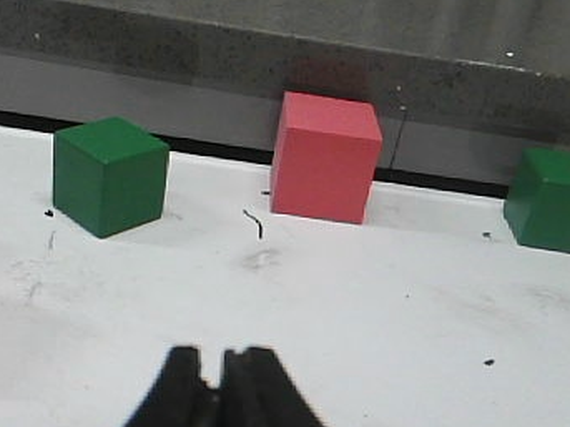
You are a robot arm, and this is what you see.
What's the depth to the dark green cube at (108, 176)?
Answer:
43.7 cm or so.
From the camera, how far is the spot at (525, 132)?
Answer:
I'd say 57.0 cm.
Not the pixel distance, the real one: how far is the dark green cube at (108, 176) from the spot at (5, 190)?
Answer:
Best guess: 8.6 cm.
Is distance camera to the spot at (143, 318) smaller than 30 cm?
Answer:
No
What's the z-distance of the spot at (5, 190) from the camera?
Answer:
Estimated at 48.3 cm.
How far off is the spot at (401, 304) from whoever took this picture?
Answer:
45.2 cm from the camera.
